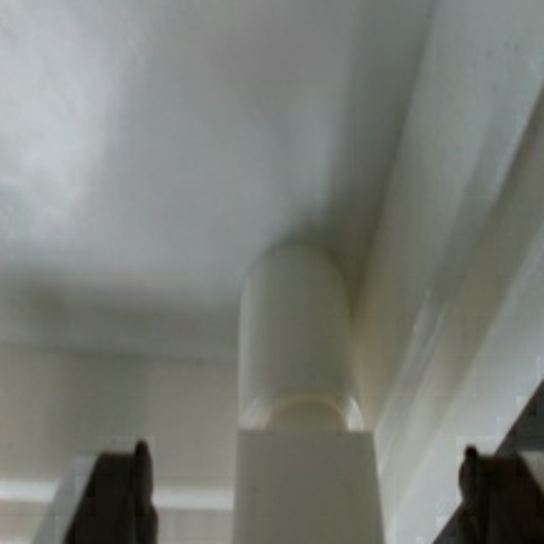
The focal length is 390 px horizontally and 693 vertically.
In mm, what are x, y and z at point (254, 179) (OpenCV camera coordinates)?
(-5, -14, 104)

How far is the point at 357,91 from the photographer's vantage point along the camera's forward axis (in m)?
0.09

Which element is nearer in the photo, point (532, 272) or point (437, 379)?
point (532, 272)

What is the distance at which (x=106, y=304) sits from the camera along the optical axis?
12.2 centimetres

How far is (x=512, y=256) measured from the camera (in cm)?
8.0

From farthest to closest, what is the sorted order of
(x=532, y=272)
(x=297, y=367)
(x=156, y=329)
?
(x=156, y=329)
(x=297, y=367)
(x=532, y=272)

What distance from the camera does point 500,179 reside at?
0.08 metres

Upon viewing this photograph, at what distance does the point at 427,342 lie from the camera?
0.10 m

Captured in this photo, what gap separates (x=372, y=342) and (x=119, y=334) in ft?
0.26

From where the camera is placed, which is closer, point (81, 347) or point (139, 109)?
point (139, 109)

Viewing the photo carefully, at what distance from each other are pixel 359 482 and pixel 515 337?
4.0cm

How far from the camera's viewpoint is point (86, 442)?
0.12 metres

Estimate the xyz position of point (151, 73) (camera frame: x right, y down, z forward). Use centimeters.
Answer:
(-2.7, -2.5, 9.1)

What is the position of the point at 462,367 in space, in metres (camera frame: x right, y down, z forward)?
(0.046, 0.013, 0.096)

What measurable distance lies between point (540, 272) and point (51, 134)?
11.0 cm

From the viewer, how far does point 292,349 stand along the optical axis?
0.10 m

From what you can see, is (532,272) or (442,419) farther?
(442,419)

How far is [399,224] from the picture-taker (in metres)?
0.10

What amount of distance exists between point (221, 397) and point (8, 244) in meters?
0.07

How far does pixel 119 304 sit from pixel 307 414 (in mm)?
62

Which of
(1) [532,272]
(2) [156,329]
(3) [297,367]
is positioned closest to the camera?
(1) [532,272]

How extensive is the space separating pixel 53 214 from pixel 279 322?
6.2 cm

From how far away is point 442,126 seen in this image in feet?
0.29
